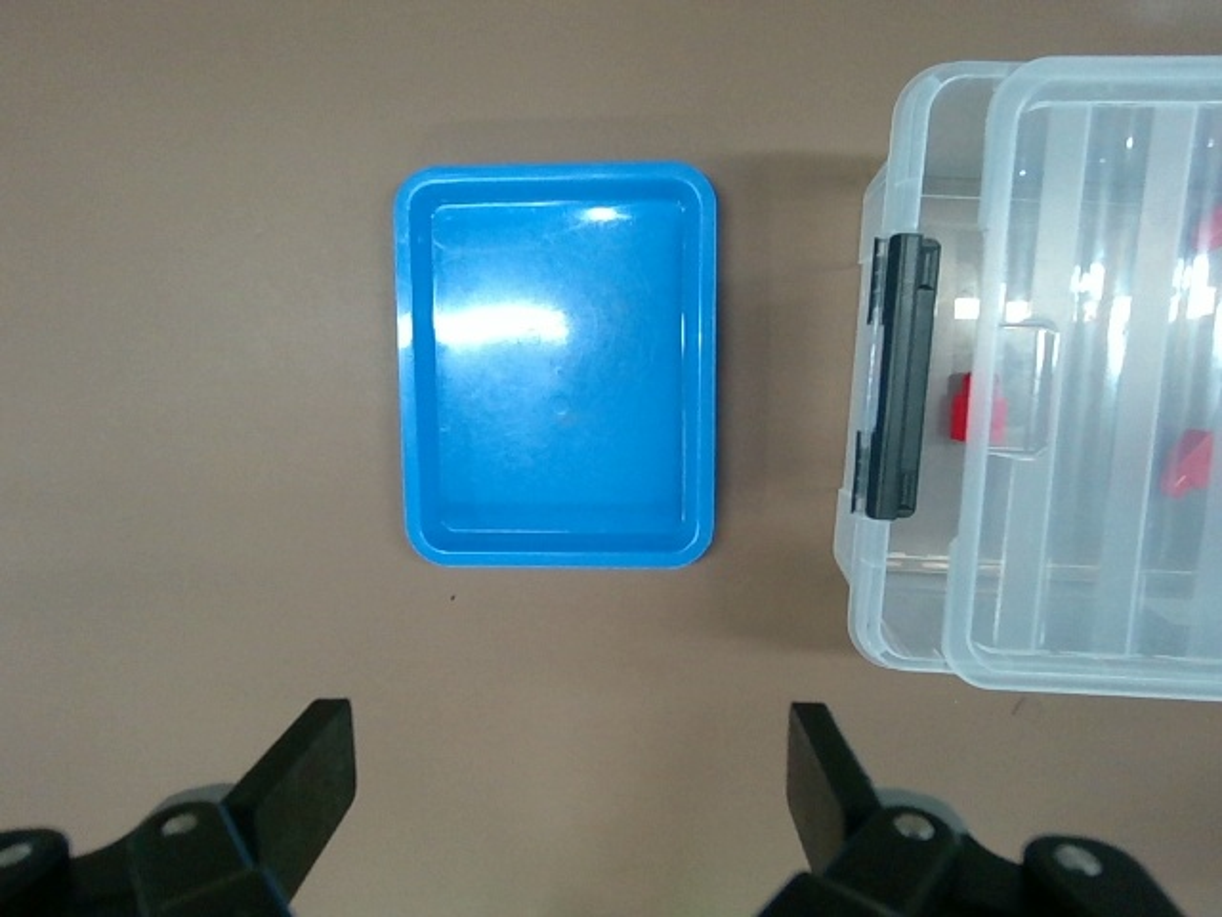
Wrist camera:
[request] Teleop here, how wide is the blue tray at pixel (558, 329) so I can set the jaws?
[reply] Best guess: 26.2 centimetres.
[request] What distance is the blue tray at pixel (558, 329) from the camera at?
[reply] Approximately 63.7 centimetres.
